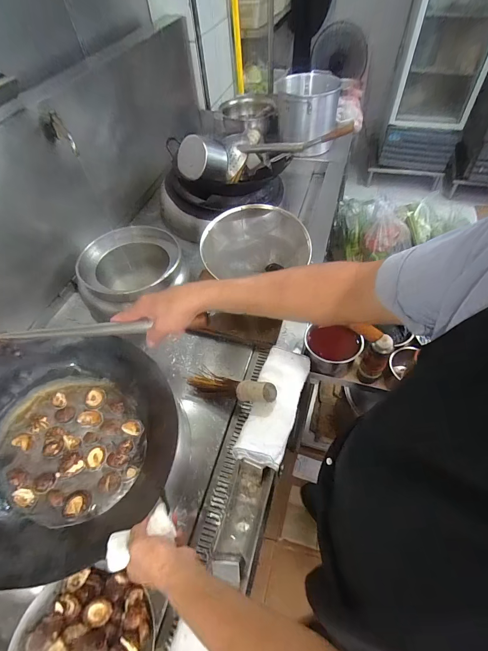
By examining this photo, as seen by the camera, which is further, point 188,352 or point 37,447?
point 188,352

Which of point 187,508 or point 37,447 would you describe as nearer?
point 37,447

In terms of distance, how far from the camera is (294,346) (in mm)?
946

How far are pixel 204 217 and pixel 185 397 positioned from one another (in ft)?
2.458

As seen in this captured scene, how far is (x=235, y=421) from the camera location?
2.783 ft

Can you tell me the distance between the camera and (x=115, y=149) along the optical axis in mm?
1229

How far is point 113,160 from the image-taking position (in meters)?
1.257

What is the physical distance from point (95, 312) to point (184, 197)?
60.5 cm

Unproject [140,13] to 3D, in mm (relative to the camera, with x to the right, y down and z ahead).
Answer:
(-609, -1839, 2010)

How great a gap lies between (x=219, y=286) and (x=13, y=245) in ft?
3.247

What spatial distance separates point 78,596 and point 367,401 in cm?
108.5

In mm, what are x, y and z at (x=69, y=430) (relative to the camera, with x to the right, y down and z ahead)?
(-363, 221, 656)

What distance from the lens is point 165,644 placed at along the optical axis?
588 mm

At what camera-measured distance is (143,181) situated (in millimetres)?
1399

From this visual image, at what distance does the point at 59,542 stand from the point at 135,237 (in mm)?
951

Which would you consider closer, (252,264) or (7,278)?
(252,264)

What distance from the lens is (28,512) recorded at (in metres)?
0.575

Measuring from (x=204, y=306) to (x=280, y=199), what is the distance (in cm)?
104.4

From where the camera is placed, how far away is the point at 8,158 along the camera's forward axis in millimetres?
968

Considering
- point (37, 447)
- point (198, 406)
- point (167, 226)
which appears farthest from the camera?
point (167, 226)

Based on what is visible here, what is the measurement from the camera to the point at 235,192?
1308 millimetres

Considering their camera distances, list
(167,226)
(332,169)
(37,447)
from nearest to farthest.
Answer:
(37,447), (167,226), (332,169)

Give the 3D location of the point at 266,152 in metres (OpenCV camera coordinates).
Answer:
(0.090, -0.653, 1.246)
